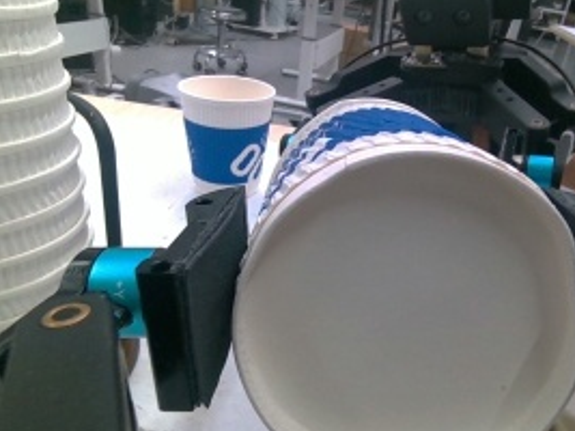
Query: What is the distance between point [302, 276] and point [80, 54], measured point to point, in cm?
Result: Estimated: 291.8cm.
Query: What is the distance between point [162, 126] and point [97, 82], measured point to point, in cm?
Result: Estimated: 233.5cm.
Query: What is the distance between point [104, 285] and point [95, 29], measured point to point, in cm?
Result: Estimated: 276.4cm.
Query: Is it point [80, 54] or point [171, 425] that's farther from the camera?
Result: The farther one is point [80, 54].
